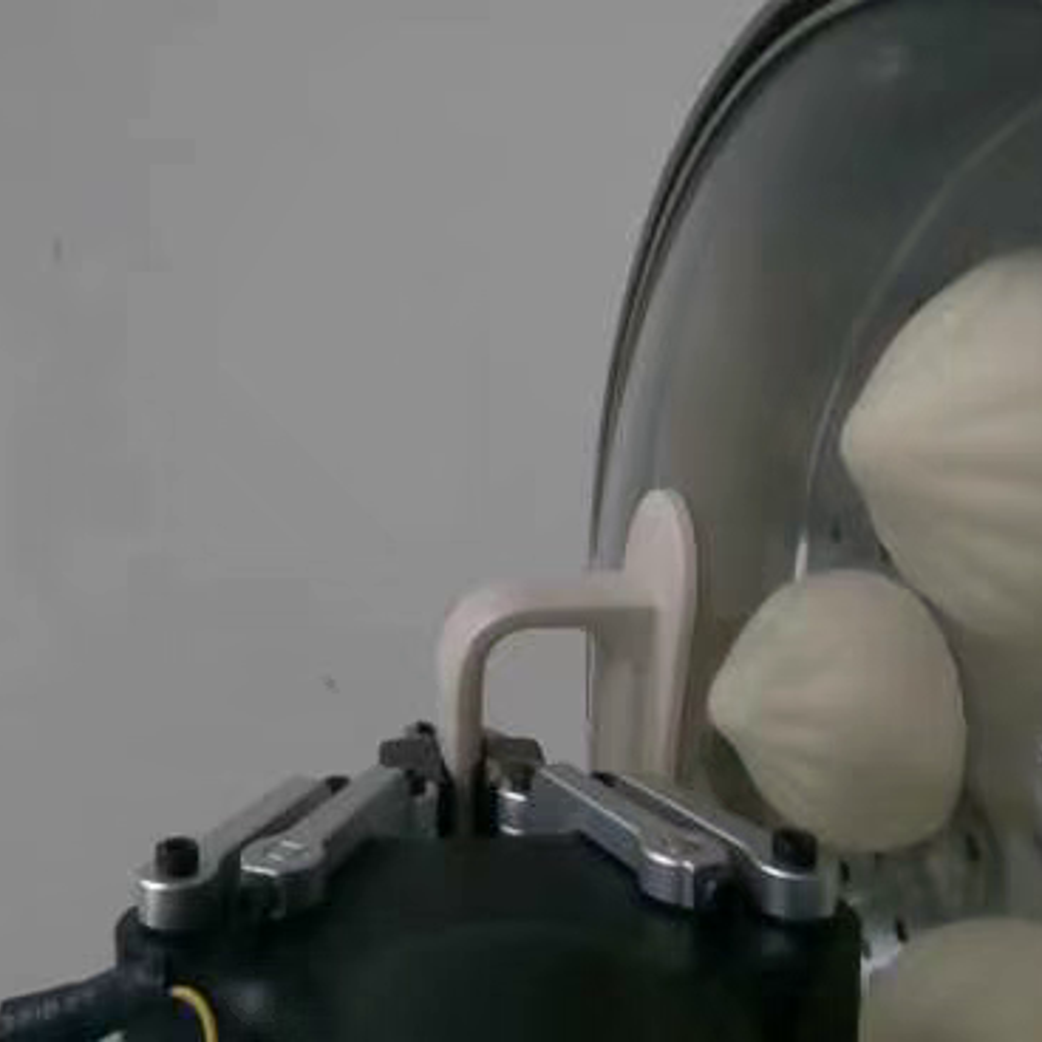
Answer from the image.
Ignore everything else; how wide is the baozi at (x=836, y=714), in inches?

2.4 in.

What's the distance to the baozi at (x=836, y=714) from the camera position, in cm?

23.6 cm.

